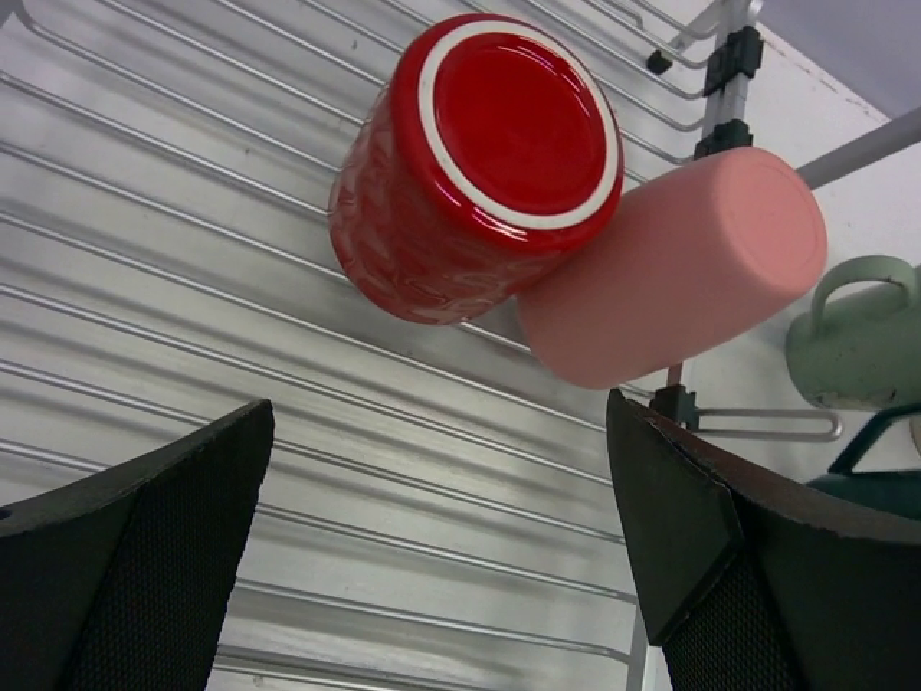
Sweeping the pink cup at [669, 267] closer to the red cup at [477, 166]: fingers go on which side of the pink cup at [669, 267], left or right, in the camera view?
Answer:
right
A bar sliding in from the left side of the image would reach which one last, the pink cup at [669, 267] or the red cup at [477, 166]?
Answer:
the pink cup
